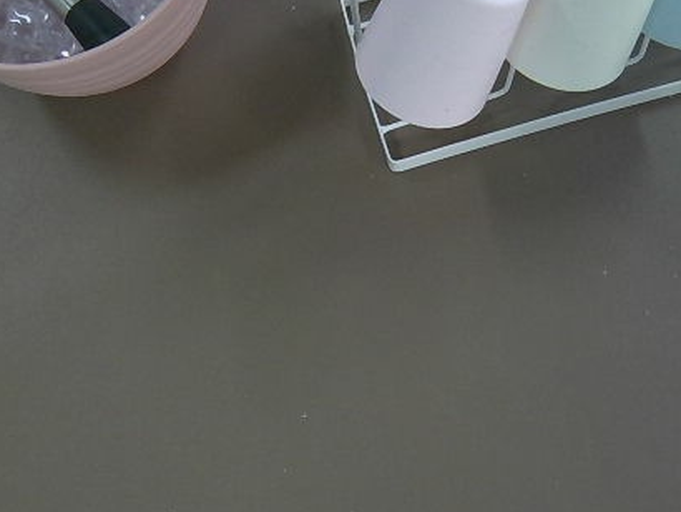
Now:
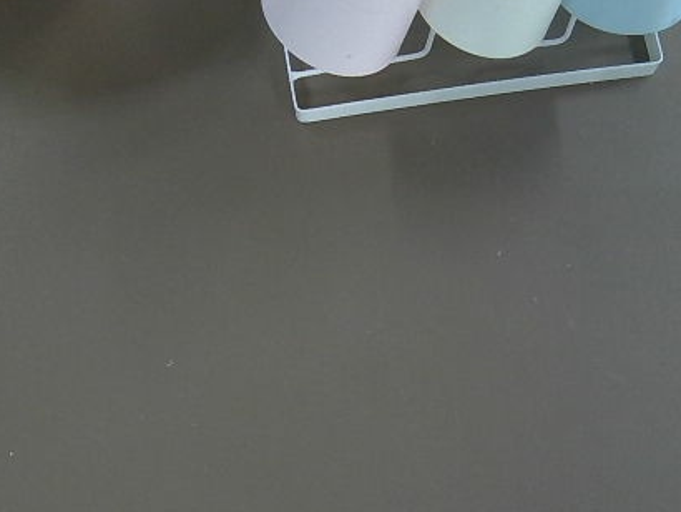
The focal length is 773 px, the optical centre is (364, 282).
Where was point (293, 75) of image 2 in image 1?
[382, 129]
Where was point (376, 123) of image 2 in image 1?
[466, 164]
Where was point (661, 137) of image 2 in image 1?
out of view
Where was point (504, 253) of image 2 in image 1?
[609, 273]
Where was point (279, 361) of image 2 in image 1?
[407, 403]
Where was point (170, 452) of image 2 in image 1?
[316, 502]
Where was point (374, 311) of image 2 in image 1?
[491, 344]
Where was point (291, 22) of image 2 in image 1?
[388, 87]
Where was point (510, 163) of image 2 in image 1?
[602, 185]
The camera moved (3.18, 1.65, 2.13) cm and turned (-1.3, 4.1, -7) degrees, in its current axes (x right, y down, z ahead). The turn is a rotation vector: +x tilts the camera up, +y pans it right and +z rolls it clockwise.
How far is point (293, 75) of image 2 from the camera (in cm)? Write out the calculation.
Match in image 1: (382, 129)
Lens distortion: small
Corrected for the turn = (382, 129) rotated by (1.3, -4.1, 7) degrees = (346, 111)
Parallax in x = 346 - 293 = 53 px
Pixels from centre = 346 - 364 = -18 px
Depth = (focal length * move right - pixels from centre * move ahead) / parallax = (773 * 3.18 - (-18) * 2.13) / 53 = (2458.14 - (-38.34)) / 53 = 2496.48 / 53 = 47.1 cm
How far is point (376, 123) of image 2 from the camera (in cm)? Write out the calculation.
Match in image 1: (466, 164)
Lens distortion: small
Corrected for the turn = (466, 164) rotated by (1.3, -4.1, 7) degrees = (425, 157)
Parallax in x = 425 - 376 = 49 px
Pixels from centre = 425 - 364 = 61 px
Depth = (focal length * move right - pixels from centre * move ahead) / parallax = (773 * 3.18 - 61 * 2.13) / 49 = (2458.14 - 129.93) / 49 = 2328.21 / 49 = 47.5 cm
